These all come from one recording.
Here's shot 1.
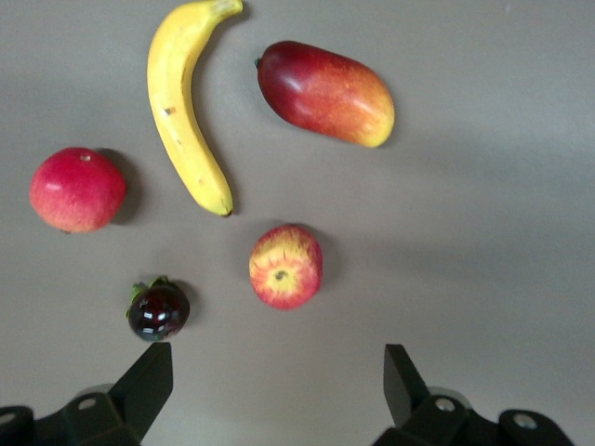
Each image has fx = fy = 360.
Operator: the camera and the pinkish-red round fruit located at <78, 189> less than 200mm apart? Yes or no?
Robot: No
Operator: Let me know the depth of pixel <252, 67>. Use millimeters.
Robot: Depth: 328mm.
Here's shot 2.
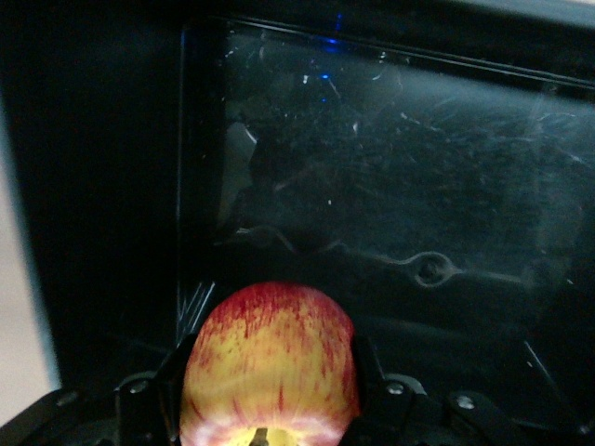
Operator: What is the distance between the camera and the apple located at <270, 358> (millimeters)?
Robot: The apple located at <270, 358> sits about 122mm away.
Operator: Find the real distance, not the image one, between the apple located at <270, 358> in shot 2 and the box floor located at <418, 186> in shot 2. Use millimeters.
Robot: About 117mm apart.
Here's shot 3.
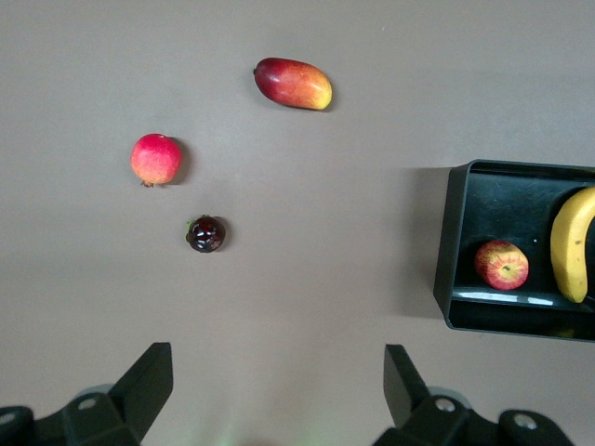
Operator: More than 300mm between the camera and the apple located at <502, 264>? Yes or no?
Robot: Yes
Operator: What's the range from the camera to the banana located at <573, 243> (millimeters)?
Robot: Roughly 539mm.
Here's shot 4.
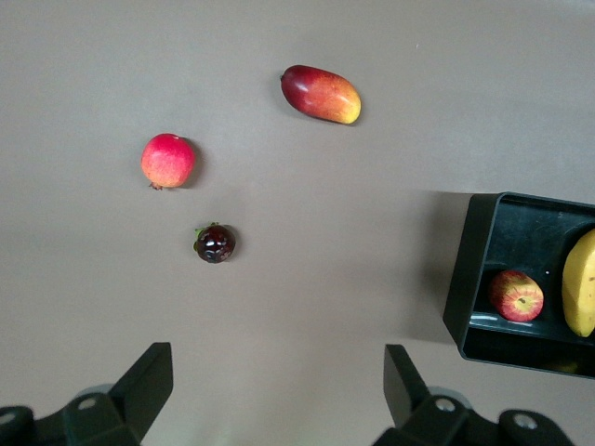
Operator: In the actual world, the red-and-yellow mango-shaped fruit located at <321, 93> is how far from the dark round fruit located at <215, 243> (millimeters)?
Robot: They're about 268mm apart.
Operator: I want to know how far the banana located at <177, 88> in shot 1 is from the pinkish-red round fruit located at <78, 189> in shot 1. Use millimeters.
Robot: 122mm
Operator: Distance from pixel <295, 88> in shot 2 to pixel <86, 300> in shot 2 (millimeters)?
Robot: About 129mm, straight-line.
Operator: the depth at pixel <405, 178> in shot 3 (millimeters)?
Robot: 585mm or so.
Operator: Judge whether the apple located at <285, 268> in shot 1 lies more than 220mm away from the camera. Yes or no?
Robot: Yes
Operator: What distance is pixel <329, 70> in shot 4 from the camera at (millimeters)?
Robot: That's 544mm.
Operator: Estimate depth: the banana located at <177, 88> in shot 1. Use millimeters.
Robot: It's 309mm away.
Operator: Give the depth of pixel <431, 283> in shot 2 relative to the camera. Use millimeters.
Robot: Its depth is about 211mm.
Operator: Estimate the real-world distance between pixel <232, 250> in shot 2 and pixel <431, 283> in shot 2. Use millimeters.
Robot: 119mm
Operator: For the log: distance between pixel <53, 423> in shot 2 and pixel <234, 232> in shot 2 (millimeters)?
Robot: Roughly 127mm in a straight line.
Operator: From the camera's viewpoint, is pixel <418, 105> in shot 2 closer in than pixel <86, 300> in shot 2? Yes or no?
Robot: No
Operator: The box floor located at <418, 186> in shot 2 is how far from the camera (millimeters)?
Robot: Roughly 187mm from the viewpoint.
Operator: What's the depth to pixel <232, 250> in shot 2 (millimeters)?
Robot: I'd estimate 214mm.
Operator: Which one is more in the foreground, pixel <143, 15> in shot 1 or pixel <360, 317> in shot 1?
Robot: Closer: pixel <143, 15> in shot 1
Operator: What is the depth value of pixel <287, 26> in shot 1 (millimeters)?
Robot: About 315mm from the camera.
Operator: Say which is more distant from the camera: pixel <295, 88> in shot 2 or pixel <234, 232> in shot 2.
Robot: Pixel <234, 232> in shot 2 is further.
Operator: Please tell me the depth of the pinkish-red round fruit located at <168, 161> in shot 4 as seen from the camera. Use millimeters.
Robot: Its depth is about 508mm.
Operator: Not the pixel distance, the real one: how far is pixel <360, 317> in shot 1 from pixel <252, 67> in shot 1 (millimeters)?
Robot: Roughly 274mm.
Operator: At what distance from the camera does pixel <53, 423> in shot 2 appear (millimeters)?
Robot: About 94mm.
